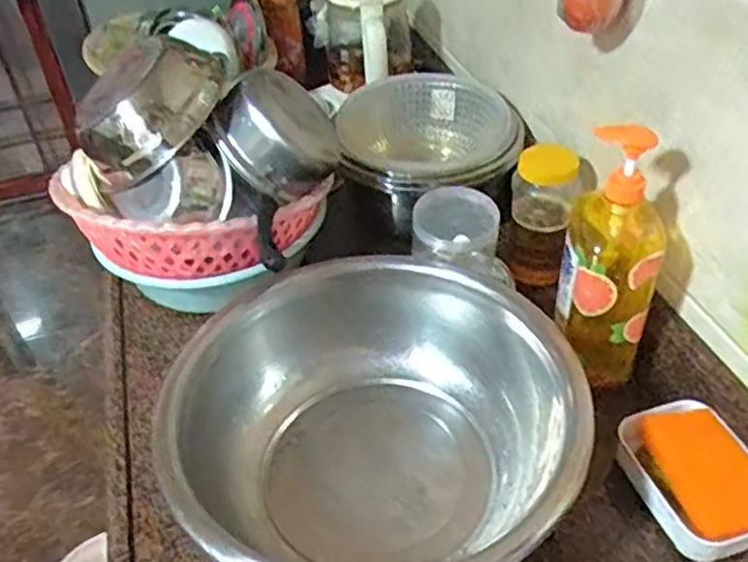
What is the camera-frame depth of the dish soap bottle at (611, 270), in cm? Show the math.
Edges: (635, 123), (592, 387)
Actual size parallel to the image plane ≈ 27.7 cm
Size in pixels = √((635 - 592)² + (387 - 123)²) = 267 px
Focal length ≈ 710 px
Distance = focal length × actual size / size in pixels = 710 × 27.7 / 267 = 73.7 cm
